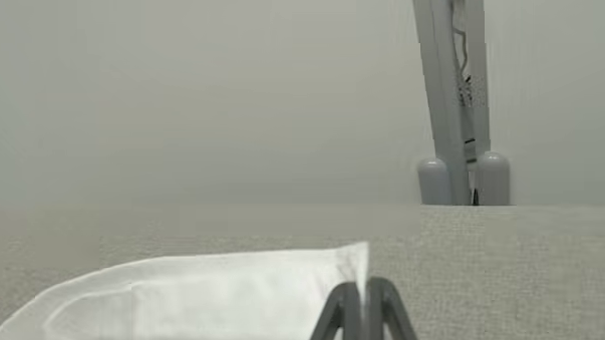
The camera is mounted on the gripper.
camera proximity pixel x=175, y=189 vs the metal post at pixel x=443, y=52:
The metal post at pixel x=443, y=52.
lens-to-pixel x=129, y=125 distance:
78.9 centimeters.
depth at pixel x=286, y=16:
59.7 centimeters.
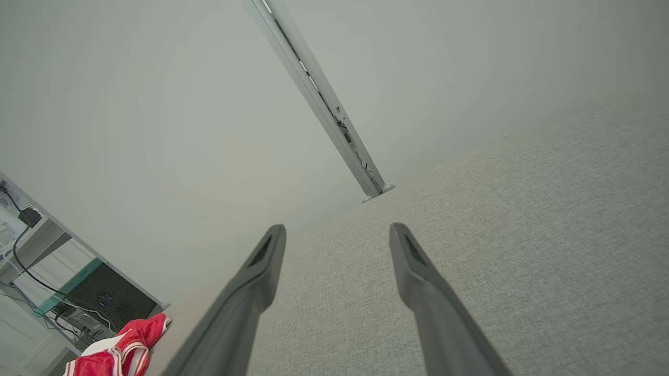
camera proximity the dark box at pixel x=78, y=293 vs pixel x=104, y=182:
Pixel x=104, y=182.
lens-to-pixel x=598, y=19 distance:
53.1 centimeters.
depth at pixel x=435, y=361:
6.6 centimeters.
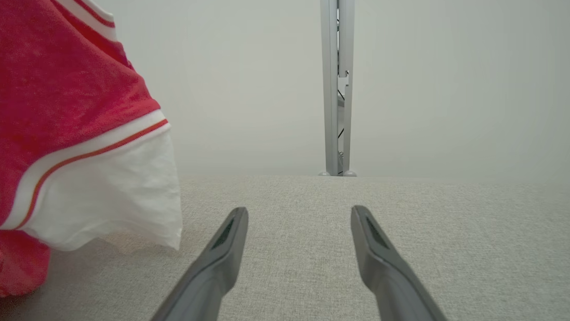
camera proximity pixel x=473, y=31 vs pixel x=215, y=259:
Pixel x=215, y=259.
lens-to-pixel x=369, y=129 distance:
67.8 centimeters.
depth at pixel x=495, y=8:
52.6 centimeters.
